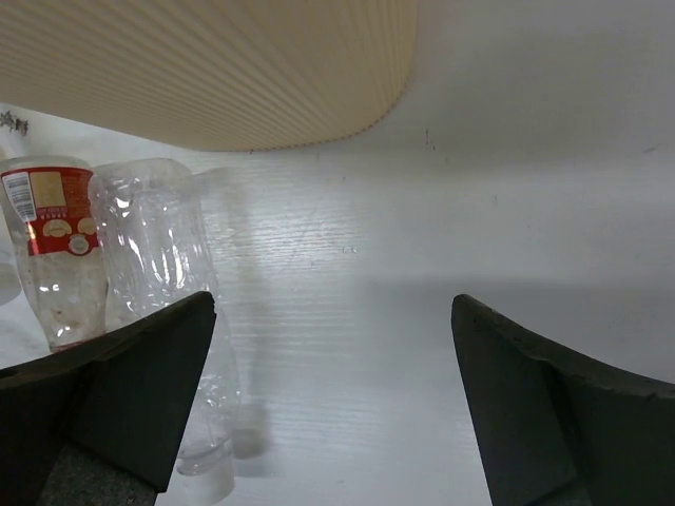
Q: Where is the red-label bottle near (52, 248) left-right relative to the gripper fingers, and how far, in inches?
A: 7.2 left
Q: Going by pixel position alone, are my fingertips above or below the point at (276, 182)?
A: Below
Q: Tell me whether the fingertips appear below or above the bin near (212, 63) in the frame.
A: Below
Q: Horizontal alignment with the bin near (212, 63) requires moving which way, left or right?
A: left
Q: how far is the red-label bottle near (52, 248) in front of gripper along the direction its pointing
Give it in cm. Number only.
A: 8.6
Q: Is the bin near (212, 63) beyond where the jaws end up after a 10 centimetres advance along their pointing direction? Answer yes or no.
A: No
